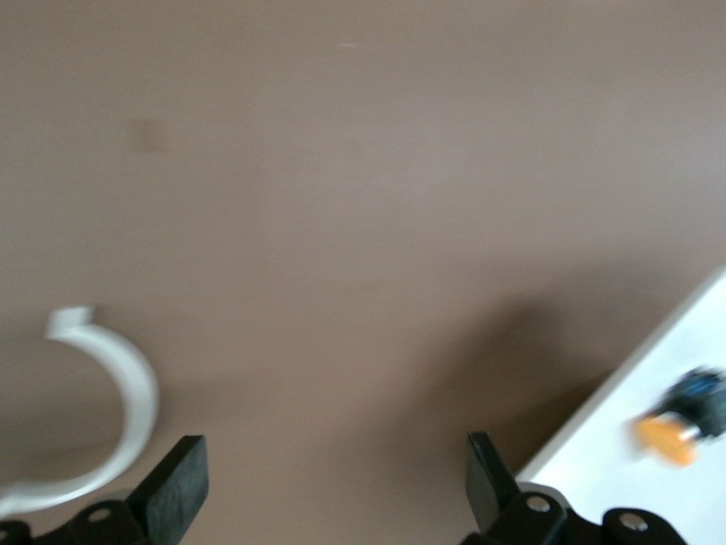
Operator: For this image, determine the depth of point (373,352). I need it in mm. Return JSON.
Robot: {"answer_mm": 496}
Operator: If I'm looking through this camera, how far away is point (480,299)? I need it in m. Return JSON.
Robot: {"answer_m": 0.532}
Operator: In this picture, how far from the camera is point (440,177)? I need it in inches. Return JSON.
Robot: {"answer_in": 19.8}
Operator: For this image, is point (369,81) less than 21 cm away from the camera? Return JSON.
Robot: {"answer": false}
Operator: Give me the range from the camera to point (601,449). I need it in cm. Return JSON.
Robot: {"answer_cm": 35.0}
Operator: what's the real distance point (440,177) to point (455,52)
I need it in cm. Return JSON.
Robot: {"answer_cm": 14.1}
